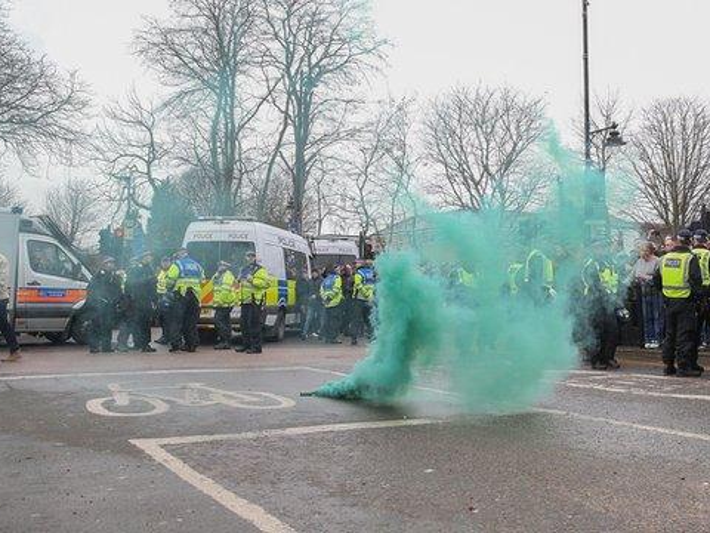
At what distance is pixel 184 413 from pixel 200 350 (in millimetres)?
8285

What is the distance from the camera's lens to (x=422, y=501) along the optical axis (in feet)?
14.8

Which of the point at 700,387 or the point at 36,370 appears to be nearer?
the point at 700,387

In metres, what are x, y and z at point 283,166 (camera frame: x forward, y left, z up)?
(36.56, 3.34, 4.66)

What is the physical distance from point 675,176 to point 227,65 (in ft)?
81.0

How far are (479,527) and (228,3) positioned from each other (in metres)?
31.0

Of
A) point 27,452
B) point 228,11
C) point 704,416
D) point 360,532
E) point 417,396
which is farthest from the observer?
point 228,11

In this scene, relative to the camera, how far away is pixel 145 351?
14.9 metres

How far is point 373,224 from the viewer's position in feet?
24.8

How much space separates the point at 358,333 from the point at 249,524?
1456 cm

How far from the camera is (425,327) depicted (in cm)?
755

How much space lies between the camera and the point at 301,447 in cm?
594

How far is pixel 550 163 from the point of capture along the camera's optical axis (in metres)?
8.14

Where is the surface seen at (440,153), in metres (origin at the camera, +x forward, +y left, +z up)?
(20.24, -2.21, 2.94)

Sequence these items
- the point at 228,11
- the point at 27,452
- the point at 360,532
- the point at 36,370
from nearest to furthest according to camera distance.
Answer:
the point at 360,532 → the point at 27,452 → the point at 36,370 → the point at 228,11

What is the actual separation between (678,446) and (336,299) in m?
12.4

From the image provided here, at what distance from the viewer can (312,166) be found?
117ft

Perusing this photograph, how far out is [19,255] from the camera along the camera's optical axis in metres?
15.4

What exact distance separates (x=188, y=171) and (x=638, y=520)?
116ft

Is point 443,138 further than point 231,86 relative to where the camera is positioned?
No

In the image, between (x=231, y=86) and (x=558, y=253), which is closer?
(x=558, y=253)

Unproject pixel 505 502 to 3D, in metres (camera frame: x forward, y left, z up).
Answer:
(4.45, -0.86, -1.35)

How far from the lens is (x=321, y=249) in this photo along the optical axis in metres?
28.1
